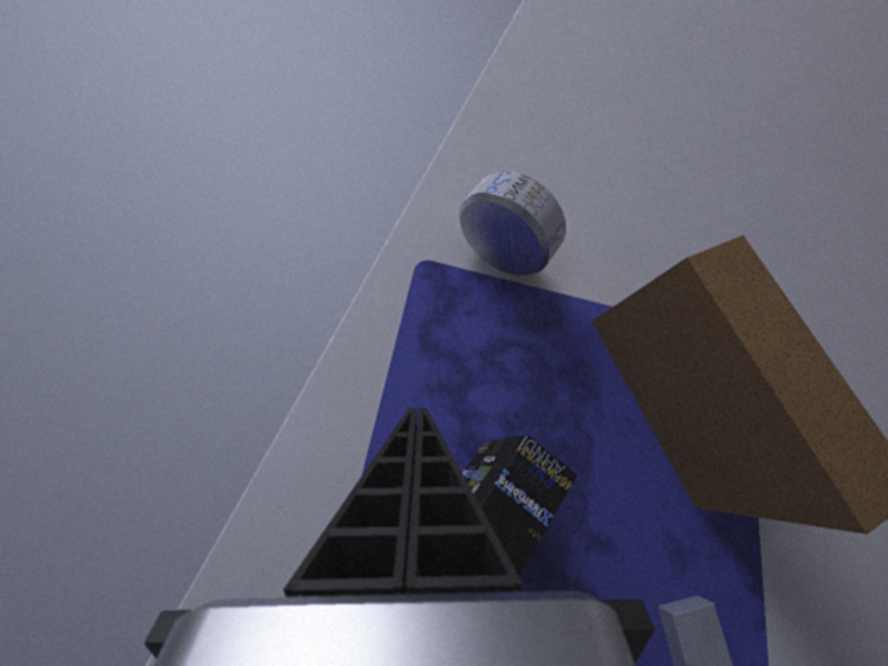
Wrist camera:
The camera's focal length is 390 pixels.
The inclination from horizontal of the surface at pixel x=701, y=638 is 0°.
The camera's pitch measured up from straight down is 20°.
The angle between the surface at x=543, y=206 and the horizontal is 19°.
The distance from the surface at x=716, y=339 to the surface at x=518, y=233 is 6 inches.
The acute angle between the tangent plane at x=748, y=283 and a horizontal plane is 0°.
